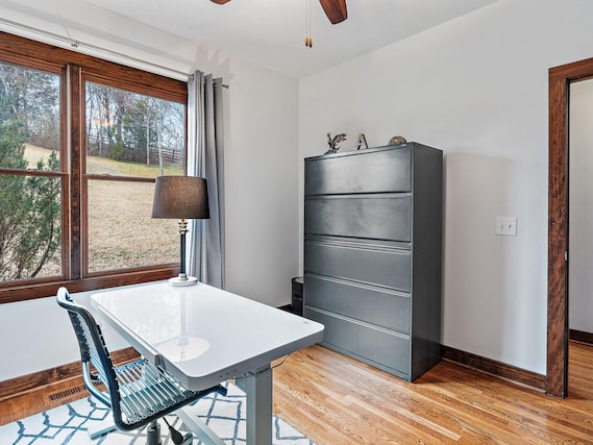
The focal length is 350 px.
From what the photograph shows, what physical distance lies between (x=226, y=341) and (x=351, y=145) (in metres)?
2.47

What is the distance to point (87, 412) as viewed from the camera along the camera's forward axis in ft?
6.52

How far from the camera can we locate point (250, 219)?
132 inches

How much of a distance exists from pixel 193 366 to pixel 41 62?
7.49ft

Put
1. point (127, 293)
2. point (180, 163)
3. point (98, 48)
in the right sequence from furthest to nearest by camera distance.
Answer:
1. point (180, 163)
2. point (98, 48)
3. point (127, 293)

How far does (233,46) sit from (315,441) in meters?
2.96

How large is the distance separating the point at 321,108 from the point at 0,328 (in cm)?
310

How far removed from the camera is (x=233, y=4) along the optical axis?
2.38 metres

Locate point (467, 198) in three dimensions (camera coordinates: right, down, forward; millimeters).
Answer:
(1249, -176, 2614)

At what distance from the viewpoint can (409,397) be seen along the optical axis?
222cm

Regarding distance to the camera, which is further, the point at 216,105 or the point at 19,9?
the point at 216,105

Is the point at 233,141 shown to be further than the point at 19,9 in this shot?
Yes

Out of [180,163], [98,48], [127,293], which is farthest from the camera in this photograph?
[180,163]

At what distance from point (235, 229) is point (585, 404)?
272 cm

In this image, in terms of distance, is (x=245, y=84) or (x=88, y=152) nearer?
(x=88, y=152)

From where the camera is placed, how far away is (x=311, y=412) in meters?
2.06

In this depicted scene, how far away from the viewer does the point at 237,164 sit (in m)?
3.23

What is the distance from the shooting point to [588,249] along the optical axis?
312cm

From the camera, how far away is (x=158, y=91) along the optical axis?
109 inches

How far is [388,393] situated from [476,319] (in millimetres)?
875

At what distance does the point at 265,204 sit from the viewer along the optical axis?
348 cm

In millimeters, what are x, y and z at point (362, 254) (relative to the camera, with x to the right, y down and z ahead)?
(490, 242, 2648)

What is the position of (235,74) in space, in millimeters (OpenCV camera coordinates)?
(-564, -1352, 3187)
